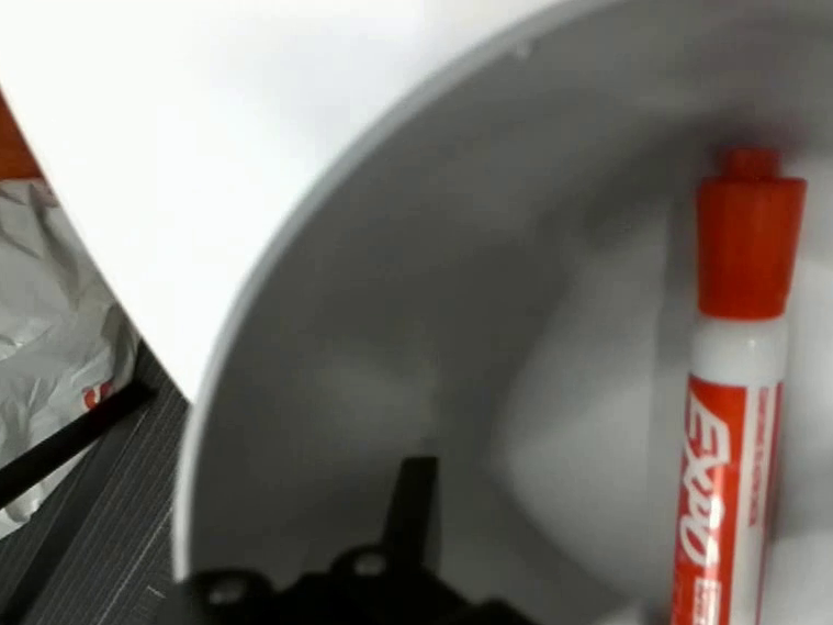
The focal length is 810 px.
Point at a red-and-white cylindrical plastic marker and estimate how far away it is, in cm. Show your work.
Position in the image: (746, 201)
Opposite edges: (685, 403), (779, 412)
Size in the image = sqrt((779 - 685)**2 + (412 - 403)**2) = 94 px
True size ~ 1.7 cm
Depth = focal length * true size / size in the image = 810 * 1.7 / 94 = 14.6 cm
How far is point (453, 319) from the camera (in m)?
0.138
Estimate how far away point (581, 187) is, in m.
0.134
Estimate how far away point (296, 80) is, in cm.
15.7
